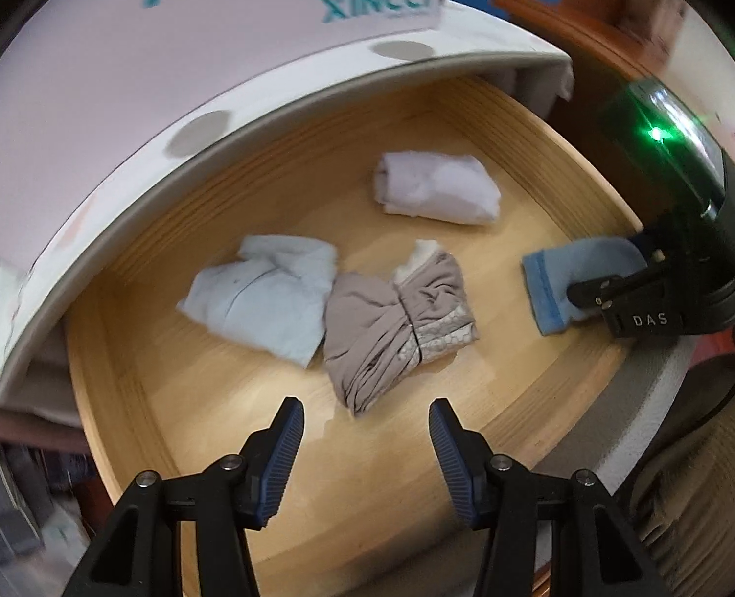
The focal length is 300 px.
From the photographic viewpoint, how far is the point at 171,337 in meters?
0.188

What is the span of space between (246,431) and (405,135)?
0.900ft

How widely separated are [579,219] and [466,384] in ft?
0.552

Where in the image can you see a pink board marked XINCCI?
[173,83]

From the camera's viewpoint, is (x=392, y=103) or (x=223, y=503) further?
(x=392, y=103)

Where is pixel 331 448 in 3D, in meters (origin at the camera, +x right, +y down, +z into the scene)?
(-0.022, 0.090, 0.165)

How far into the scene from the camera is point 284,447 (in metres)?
0.077

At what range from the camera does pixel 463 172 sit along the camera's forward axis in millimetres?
194

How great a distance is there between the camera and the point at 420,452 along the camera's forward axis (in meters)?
0.165

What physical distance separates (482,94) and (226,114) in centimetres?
22.1

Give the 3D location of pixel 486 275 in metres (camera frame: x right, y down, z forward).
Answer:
(0.084, -0.017, 0.203)

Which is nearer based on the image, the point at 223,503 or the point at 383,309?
the point at 223,503

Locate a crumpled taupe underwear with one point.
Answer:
[395,322]

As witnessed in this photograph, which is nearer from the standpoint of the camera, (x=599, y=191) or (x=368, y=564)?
(x=368, y=564)

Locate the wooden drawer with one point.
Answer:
[101,386]

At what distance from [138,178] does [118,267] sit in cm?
16.2

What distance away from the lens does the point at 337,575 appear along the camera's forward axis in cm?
8.7

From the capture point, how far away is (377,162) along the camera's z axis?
238 millimetres

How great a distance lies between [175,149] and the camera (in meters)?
0.086

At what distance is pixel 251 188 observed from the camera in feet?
0.744
